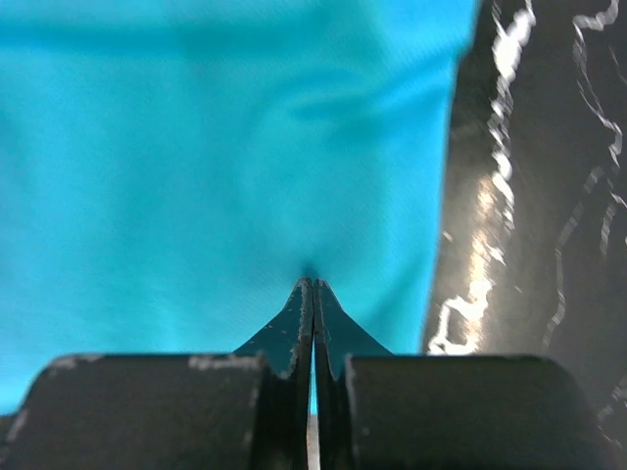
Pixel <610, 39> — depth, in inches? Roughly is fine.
7 inches.
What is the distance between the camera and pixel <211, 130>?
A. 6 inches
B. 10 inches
A
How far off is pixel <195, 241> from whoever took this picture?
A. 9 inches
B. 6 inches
B
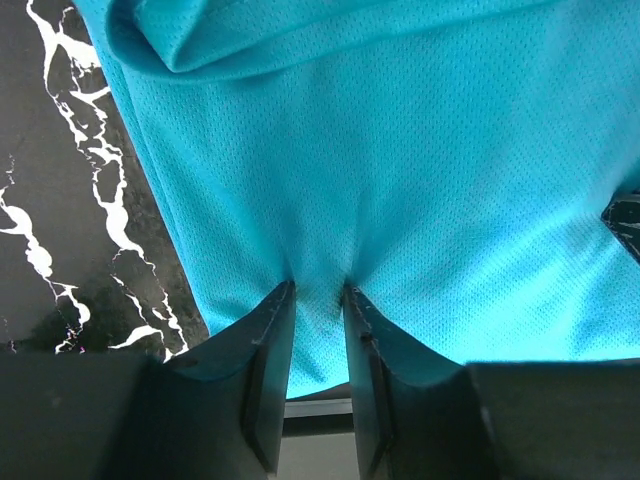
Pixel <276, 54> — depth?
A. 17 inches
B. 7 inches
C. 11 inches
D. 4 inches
D
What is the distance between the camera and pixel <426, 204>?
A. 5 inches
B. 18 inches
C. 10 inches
A
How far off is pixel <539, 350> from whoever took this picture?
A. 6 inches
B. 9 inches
A
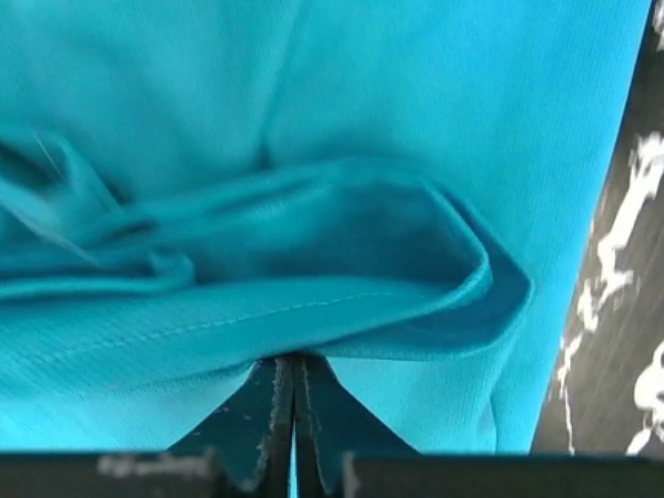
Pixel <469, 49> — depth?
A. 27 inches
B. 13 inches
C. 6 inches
C
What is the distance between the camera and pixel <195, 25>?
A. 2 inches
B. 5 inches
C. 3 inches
B
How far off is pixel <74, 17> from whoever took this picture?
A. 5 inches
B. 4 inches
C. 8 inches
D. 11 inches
A
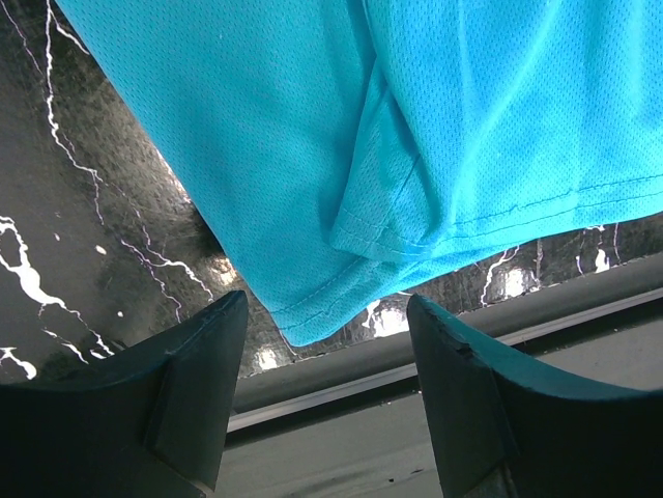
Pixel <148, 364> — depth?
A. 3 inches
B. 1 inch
A
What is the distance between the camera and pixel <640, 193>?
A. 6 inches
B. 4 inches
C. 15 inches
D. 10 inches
A
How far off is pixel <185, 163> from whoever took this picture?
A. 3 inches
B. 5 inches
B
